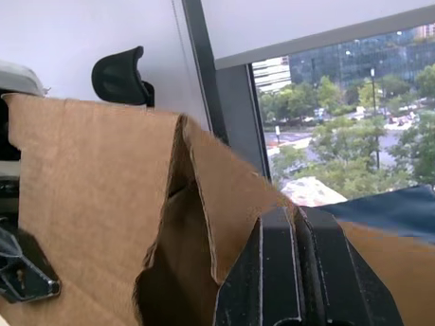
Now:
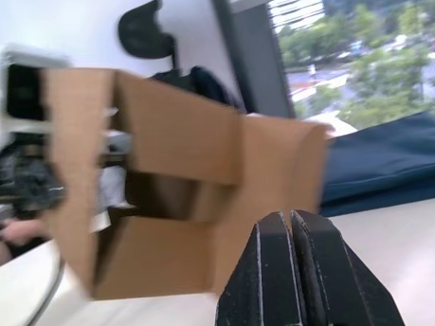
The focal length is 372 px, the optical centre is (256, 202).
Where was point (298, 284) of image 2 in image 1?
on the gripper
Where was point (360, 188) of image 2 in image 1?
hidden
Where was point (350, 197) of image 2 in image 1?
hidden
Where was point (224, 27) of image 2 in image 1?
[205, 82]
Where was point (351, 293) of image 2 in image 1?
on the gripper
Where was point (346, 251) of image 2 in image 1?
on the gripper
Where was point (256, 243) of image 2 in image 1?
on the gripper
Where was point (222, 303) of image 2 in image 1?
on the gripper
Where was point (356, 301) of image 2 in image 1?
on the gripper
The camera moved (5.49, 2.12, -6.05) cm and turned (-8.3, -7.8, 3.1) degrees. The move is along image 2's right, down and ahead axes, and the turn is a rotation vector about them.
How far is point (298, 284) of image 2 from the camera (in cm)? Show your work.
In image 1: it moves with the camera, so can't triangulate
Depth by eye ≈ 6.5 cm
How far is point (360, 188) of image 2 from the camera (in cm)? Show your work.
In image 1: hidden, so can't triangulate
Depth by eye ≈ 47.9 cm
